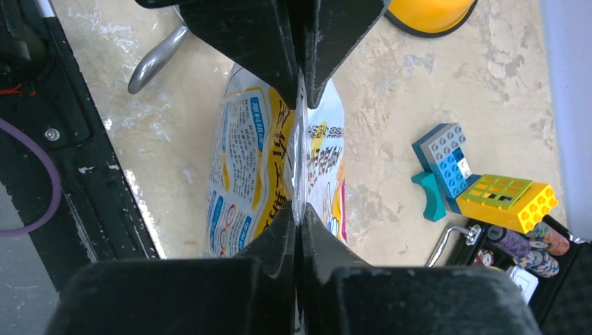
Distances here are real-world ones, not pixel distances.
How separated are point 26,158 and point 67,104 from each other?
7.2 cm

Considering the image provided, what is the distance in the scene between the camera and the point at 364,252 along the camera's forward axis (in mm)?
467

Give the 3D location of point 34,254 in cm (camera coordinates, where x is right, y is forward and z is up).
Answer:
(-29.9, 33.5, -9.2)

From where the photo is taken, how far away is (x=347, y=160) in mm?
442

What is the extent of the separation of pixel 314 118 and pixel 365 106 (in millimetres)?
279

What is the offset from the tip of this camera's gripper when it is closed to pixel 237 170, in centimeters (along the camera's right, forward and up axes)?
(-4.2, 6.2, 2.7)

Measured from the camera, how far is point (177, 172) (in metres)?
0.376

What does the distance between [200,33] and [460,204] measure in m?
0.470

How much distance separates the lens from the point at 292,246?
0.092 metres

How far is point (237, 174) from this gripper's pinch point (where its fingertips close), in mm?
81

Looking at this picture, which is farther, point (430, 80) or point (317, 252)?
point (430, 80)

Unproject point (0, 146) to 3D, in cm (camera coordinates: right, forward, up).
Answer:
(-31.7, 31.6, 2.6)

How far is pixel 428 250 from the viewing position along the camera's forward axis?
50.4 cm

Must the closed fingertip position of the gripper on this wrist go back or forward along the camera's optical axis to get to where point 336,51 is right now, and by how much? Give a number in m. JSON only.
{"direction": "back", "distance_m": 0.055}

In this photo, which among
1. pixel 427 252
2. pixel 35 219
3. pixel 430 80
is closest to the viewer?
pixel 35 219

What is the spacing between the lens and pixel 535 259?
52.9 cm

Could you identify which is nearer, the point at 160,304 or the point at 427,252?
the point at 160,304

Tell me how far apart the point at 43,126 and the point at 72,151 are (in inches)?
1.45

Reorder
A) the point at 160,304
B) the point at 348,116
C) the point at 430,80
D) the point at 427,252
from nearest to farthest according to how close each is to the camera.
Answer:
the point at 160,304
the point at 348,116
the point at 430,80
the point at 427,252

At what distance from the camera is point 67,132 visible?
1.087 ft

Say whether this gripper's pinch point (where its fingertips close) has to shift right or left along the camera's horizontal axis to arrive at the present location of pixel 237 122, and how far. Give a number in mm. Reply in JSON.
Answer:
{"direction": "left", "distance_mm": 43}

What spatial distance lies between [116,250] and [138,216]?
1.89 inches

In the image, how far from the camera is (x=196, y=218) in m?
0.389

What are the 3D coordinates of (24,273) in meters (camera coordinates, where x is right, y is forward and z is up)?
(-0.310, 0.334, -0.113)

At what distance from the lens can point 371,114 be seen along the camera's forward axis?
445 millimetres

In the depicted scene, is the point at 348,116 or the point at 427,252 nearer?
the point at 348,116

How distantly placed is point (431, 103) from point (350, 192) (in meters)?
0.193
